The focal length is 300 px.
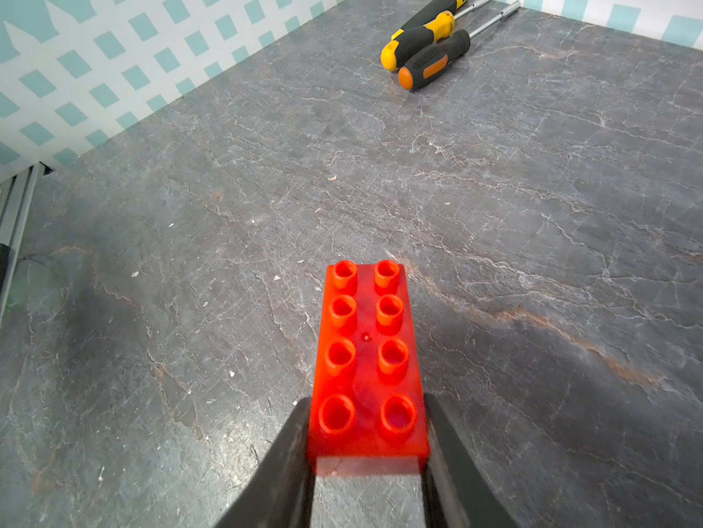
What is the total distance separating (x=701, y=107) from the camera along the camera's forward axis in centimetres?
22.1

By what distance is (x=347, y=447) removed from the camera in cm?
7.9

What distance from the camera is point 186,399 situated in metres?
0.23

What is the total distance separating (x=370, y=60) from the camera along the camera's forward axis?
410mm

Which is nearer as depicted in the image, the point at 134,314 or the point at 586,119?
the point at 586,119

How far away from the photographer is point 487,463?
0.16 meters

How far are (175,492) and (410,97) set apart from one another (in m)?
0.39

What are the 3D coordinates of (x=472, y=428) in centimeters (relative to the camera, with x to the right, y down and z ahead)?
(6.9, 8.6, 16.5)

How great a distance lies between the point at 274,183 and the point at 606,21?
1.360ft

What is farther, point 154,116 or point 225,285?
point 154,116

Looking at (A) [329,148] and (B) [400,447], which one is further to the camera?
(A) [329,148]

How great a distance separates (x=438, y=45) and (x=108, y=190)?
47.1cm

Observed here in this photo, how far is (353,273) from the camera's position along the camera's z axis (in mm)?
116

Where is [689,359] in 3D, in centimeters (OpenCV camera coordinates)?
(18.2, 4.8, 15.0)

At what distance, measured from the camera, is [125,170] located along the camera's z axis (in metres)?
0.44

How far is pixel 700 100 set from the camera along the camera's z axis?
0.23 metres

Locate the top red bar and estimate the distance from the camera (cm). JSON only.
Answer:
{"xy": [366, 348], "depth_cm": 9.8}

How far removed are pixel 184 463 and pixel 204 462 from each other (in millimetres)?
15
